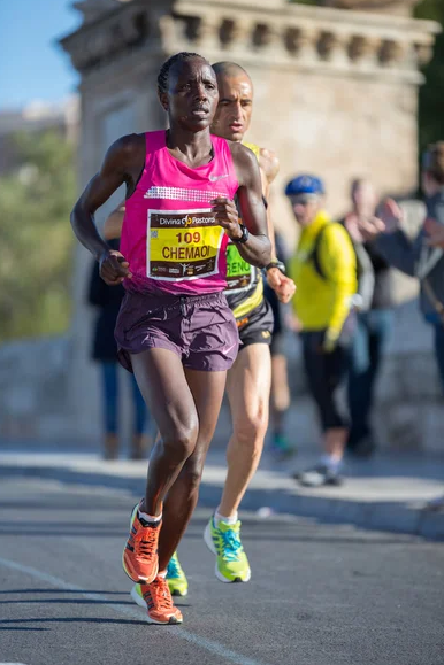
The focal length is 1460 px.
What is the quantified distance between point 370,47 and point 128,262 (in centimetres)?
1673

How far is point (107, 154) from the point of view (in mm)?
5307

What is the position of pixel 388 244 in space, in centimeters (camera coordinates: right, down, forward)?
(100, -53, 883)

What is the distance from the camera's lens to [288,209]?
68.6 feet

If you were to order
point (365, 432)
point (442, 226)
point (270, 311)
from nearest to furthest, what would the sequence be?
point (270, 311) < point (442, 226) < point (365, 432)

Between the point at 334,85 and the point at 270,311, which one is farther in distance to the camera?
the point at 334,85

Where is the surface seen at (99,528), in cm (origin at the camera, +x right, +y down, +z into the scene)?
(-74, 118, 879)

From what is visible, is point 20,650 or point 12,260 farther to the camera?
point 12,260

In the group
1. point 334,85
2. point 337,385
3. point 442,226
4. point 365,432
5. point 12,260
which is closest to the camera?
point 442,226

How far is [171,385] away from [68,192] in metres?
59.5

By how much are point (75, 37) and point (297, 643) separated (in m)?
16.9

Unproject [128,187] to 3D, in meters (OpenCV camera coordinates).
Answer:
(-0.35, -0.54, 5.42)

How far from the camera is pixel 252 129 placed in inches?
799

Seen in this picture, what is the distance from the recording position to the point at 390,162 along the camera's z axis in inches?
858

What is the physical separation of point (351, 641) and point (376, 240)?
13.1ft

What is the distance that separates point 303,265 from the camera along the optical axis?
10.7 m

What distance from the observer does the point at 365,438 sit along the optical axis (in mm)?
13120

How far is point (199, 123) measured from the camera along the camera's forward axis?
17.6ft

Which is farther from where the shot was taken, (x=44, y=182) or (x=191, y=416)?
(x=44, y=182)

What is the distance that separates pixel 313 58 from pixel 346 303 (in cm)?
1103

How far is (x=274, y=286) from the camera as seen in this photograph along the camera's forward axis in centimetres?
628

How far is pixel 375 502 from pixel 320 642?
4.25 metres

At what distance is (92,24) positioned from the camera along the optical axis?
20.5 meters
